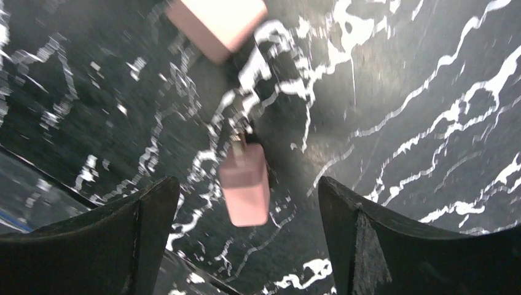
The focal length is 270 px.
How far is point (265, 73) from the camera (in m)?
0.184
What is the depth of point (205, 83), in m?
0.190
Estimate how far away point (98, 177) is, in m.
0.229
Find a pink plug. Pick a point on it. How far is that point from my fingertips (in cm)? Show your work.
Where the fingertips would meet: at (246, 181), depth ≈ 14.9 cm
Pink plug: at (243, 169), depth ≈ 17.0 cm
Forward = object depth - fingertip depth = 17.0 - 14.9 = 2.1 cm
Right of the fingertips ≈ -0.3 cm
Down from the fingertips ≈ -0.5 cm
Straight-line distance = √(forward² + right² + down²) = √(2.1² + (-0.3)² + (-0.5)²) = 2.2 cm
